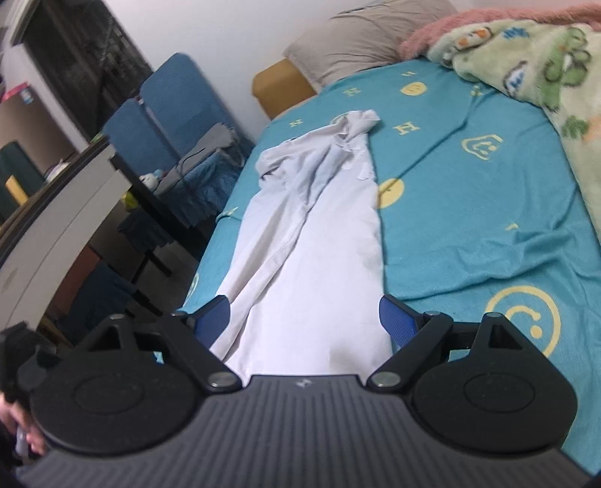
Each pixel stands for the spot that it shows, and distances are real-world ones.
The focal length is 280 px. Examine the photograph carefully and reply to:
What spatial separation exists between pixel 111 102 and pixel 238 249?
5.376 feet

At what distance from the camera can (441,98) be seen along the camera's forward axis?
0.51 metres

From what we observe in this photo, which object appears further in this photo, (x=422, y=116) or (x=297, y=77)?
(x=297, y=77)

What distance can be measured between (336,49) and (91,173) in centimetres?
90.4

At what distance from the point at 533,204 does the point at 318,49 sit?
917 mm

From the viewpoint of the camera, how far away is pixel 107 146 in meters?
0.68

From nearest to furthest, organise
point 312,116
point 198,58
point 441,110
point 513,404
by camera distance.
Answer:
1. point 513,404
2. point 441,110
3. point 312,116
4. point 198,58

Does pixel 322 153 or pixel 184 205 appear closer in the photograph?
pixel 322 153

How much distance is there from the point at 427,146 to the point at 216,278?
1.337ft

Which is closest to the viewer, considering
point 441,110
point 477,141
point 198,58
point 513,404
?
point 513,404

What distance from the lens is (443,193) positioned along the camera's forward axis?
32.3 cm

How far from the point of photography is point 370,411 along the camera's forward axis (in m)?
0.05

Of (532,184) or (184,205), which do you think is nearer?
(532,184)

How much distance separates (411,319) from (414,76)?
77.9 centimetres

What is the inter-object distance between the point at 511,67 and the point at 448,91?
17.7 centimetres

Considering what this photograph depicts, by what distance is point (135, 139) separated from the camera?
1.28 metres

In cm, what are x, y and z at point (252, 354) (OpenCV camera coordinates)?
(-5.5, 12.5, 26.4)

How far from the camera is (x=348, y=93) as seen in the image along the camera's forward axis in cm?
76.4

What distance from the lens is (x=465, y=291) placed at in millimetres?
217

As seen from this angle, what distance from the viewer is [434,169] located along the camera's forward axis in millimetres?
362

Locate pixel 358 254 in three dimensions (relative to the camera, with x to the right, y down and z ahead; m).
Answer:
(0.055, 0.022, 0.289)

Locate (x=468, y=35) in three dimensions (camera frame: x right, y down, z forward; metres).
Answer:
(0.379, -0.459, 0.440)

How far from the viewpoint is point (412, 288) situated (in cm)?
23.7
